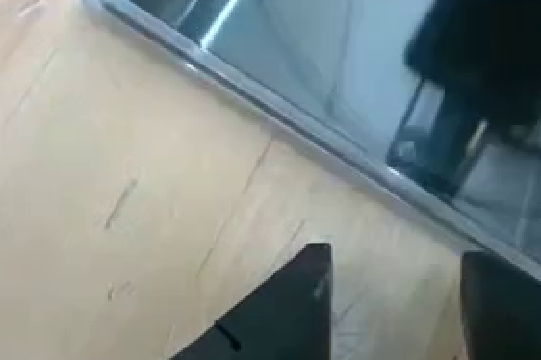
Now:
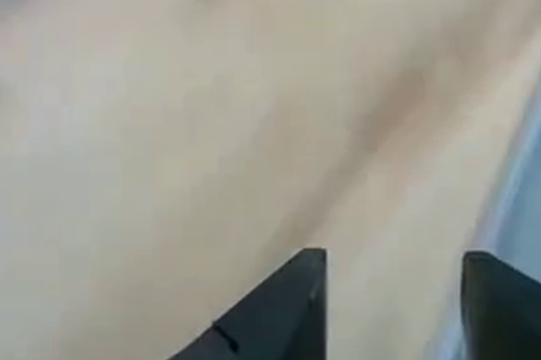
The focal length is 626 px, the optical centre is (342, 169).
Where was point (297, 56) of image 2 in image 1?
out of view
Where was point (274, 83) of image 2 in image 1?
out of view
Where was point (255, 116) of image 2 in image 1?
out of view
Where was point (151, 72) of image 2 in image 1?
out of view
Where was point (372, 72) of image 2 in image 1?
out of view
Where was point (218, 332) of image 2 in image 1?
on the gripper
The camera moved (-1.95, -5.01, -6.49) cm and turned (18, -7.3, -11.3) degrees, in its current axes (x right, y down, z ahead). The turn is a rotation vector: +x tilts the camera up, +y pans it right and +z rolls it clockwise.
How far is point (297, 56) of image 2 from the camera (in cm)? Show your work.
In image 1: out of view, so can't triangulate
Estimated depth ≈ 17.0 cm
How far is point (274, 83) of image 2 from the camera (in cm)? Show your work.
In image 1: out of view, so can't triangulate
Estimated depth ≈ 16.6 cm
